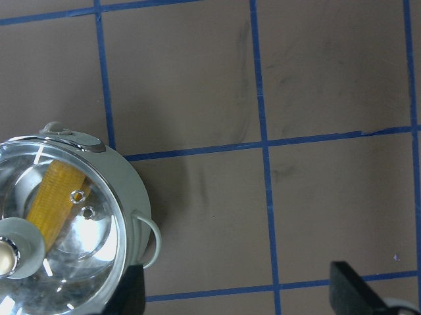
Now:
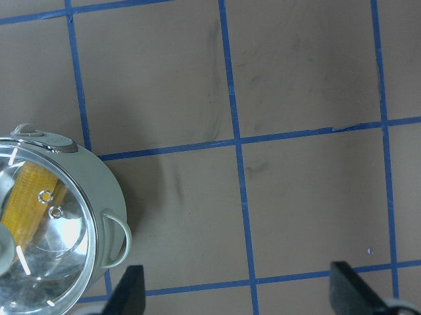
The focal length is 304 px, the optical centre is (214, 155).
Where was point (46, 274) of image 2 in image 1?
[70, 276]
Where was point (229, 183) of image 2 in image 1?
[255, 186]
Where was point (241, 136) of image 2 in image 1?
[269, 139]
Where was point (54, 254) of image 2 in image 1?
[77, 255]
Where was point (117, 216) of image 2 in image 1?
[147, 218]
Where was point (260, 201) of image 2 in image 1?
[286, 205]
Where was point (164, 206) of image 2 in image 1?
[188, 208]
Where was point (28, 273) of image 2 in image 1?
[50, 274]
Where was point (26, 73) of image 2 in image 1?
[52, 70]
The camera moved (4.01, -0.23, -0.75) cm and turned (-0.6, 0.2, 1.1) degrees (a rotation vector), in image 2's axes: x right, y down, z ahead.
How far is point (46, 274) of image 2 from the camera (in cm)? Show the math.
Match in image 1: (70, 276)
Lens distortion: small
Without the rotation = (70, 276) rotated by (0.6, -0.2, -1.1) degrees = (72, 275)
Disparity in x = 72 - 46 = 26 px
Pixels from centre = 72 - 214 = -142 px
Depth = (focal length * move right - pixels from centre * move ahead) / disparity = (304 * 4.01 - (-142) * (-0.75)) / 26 = (1219.04 - 106.5) / 26 = 1112.54 / 26 = 42.8 cm
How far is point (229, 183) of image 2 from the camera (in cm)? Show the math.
Match in image 1: (255, 186)
Lens distortion: small
Without the rotation = (255, 186) rotated by (0.6, -0.2, -1.1) degrees = (254, 182)
Disparity in x = 254 - 229 = 25 px
Pixels from centre = 254 - 214 = 40 px
Depth = (focal length * move right - pixels from centre * move ahead) / disparity = (304 * 4.01 - 40 * (-0.75)) / 25 = (1219.04 - (-30)) / 25 = 1249.04 / 25 = 50.0 cm
